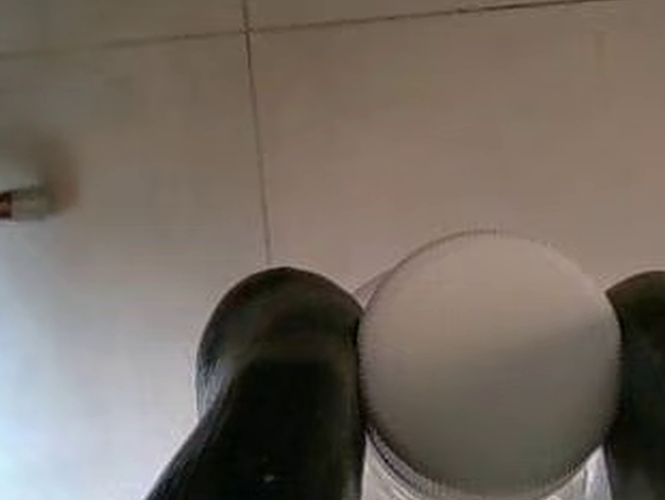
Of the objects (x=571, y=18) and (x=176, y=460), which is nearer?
(x=176, y=460)

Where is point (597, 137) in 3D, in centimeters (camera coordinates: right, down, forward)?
(19.6, -8.3, 63.0)

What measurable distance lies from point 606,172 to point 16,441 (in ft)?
1.789

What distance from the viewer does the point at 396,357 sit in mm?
86

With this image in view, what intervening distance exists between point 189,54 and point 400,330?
2.095 feet

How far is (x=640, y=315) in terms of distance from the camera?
86 mm

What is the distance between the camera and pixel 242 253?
706 millimetres

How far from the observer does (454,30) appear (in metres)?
0.645

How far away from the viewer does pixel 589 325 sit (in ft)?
0.282

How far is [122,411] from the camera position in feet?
2.463

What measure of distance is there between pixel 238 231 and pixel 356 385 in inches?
24.67

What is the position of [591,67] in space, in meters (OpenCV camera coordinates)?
(0.190, -0.134, 0.625)

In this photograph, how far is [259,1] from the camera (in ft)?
2.222

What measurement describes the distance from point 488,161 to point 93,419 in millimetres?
397

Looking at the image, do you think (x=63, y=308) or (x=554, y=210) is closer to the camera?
(x=554, y=210)

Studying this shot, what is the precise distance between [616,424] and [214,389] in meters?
0.040

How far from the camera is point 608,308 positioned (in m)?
0.087

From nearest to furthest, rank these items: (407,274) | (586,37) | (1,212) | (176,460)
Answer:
(176,460) → (407,274) → (586,37) → (1,212)

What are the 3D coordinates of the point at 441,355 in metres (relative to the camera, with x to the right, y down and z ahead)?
(0.011, 0.010, 0.085)

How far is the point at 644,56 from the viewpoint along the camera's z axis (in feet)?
2.018

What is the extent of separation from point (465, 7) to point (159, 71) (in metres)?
0.243

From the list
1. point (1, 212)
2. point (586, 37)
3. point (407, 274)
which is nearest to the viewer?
point (407, 274)

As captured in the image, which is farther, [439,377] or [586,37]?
[586,37]
